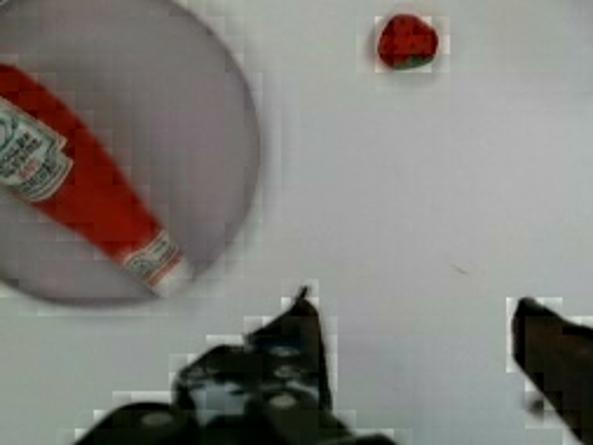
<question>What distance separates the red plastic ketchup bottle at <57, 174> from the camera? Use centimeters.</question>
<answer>48.3 cm</answer>
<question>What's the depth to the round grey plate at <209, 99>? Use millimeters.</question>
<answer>529 mm</answer>
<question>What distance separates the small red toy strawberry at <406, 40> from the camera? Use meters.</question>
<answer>0.549 m</answer>
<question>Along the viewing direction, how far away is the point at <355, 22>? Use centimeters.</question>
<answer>55.3 cm</answer>
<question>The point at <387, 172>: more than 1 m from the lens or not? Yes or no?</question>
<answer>No</answer>
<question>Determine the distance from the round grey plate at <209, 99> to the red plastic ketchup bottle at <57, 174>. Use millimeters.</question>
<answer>122 mm</answer>
